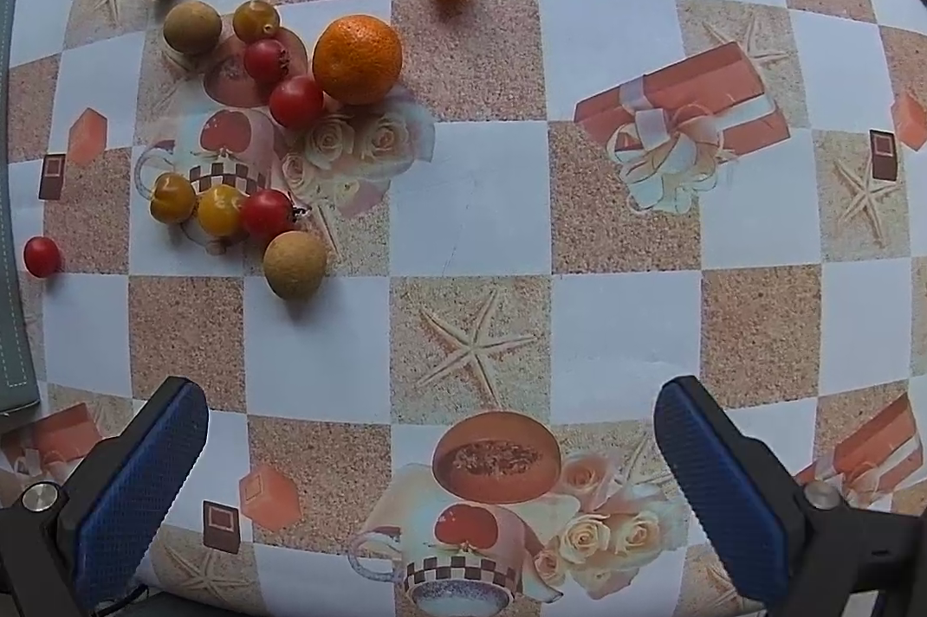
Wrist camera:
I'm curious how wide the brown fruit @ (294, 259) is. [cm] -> 2.5 cm
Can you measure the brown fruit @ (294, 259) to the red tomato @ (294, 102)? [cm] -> 6.3 cm
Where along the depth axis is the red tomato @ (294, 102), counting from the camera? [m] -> 0.207 m
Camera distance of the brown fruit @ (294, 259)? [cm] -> 20.0 cm
